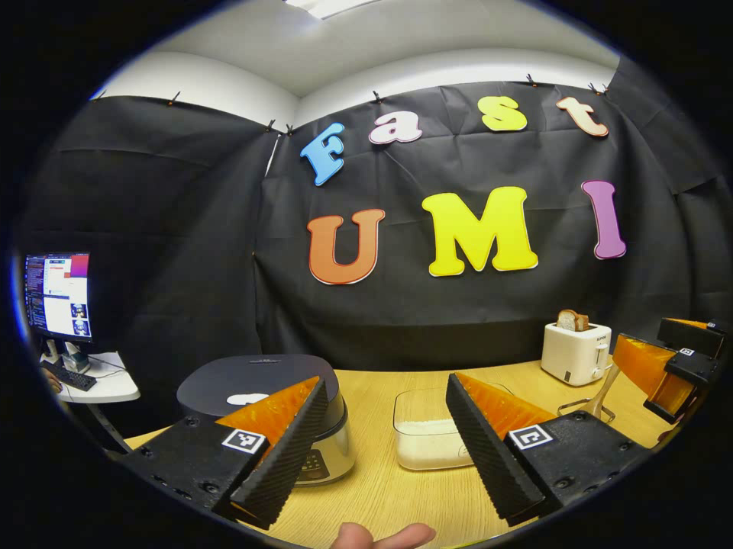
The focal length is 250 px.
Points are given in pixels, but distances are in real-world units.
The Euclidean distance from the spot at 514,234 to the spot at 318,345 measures 30.1 in.
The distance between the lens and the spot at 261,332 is 36.5 in.
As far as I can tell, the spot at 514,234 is 22.7 in from the camera.
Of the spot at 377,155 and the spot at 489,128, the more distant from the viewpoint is the spot at 377,155.
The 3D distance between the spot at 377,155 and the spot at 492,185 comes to 17.5 in.
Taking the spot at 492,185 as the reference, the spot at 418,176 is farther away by 4.7 in.
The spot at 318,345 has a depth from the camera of 32.6 in.
